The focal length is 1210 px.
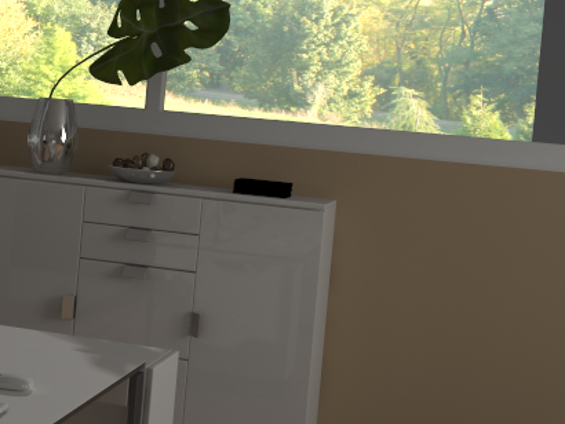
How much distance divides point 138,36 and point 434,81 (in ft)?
4.23

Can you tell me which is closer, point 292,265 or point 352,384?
point 292,265

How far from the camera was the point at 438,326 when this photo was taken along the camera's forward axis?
17.3 feet

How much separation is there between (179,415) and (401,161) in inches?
55.6

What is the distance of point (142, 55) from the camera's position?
515 centimetres

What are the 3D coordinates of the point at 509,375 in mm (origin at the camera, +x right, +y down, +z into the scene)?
(920, 665, 5230)

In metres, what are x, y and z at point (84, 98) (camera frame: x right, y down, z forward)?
(-0.92, -0.53, 5.56)

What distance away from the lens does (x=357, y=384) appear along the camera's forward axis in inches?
210

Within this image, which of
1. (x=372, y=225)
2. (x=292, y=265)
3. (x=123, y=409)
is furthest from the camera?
(x=372, y=225)

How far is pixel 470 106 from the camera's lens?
5.29 metres

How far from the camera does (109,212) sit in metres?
5.07

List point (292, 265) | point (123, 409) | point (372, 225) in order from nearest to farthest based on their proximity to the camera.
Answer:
1. point (123, 409)
2. point (292, 265)
3. point (372, 225)

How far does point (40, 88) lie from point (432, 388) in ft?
7.24

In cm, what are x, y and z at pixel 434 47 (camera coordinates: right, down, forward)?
(65, -71, 530)

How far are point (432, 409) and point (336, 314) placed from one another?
21.6 inches

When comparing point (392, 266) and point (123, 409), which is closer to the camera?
point (123, 409)

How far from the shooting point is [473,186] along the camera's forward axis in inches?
204

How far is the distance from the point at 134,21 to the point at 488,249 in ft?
5.85

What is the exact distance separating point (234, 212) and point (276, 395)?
0.76m

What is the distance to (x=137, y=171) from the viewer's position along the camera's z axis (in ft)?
16.6

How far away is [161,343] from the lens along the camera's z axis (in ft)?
16.6

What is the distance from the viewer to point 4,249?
515cm

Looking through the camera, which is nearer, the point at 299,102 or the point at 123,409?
the point at 123,409
